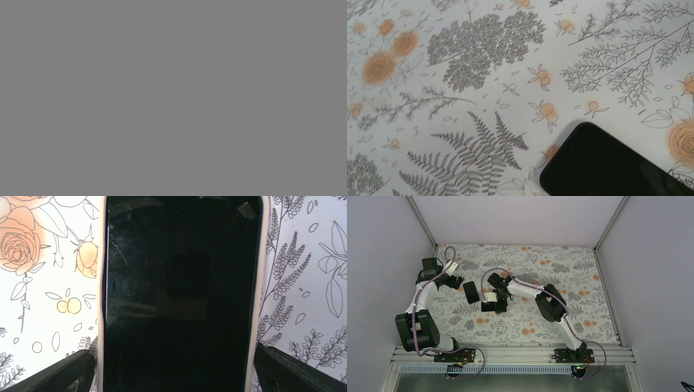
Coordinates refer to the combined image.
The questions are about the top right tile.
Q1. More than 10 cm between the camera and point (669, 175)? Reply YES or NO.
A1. YES

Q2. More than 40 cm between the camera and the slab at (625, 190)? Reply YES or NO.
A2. NO

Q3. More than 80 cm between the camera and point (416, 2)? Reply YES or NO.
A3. NO

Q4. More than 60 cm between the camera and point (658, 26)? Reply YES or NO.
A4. NO

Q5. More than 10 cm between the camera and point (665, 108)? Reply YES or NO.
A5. YES

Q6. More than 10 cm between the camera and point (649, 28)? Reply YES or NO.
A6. YES

